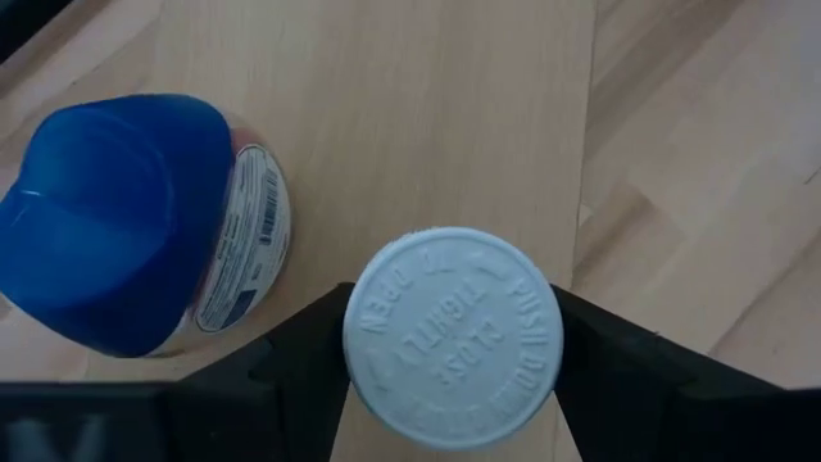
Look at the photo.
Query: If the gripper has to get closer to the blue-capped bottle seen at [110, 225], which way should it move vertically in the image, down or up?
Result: Up
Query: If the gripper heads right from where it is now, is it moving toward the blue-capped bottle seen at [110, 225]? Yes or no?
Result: No
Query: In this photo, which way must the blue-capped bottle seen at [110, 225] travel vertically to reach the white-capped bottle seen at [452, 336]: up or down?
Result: Down
